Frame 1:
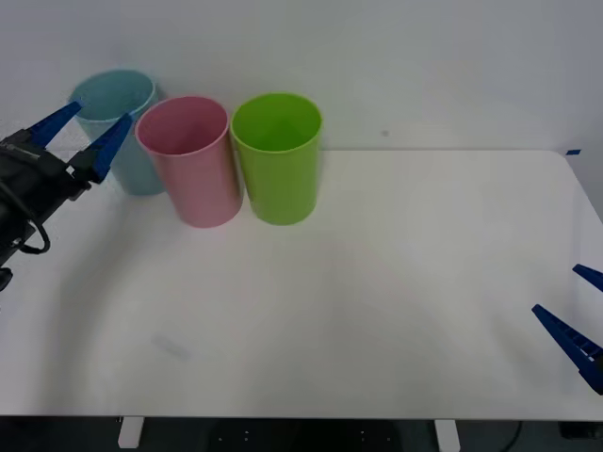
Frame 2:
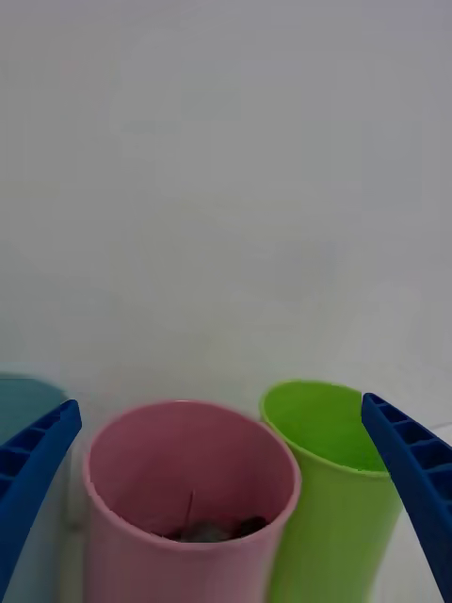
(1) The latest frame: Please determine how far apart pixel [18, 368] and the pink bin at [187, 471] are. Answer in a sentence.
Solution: I get 8.2 inches.
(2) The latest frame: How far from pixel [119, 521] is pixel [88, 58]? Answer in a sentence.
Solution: It's about 15.1 inches.
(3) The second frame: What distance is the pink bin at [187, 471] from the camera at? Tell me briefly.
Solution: 14.8 inches.
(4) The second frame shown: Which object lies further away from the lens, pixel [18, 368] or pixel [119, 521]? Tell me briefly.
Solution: Pixel [18, 368].
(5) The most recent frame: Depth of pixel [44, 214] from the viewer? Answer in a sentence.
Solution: I'd say 14.2 inches.
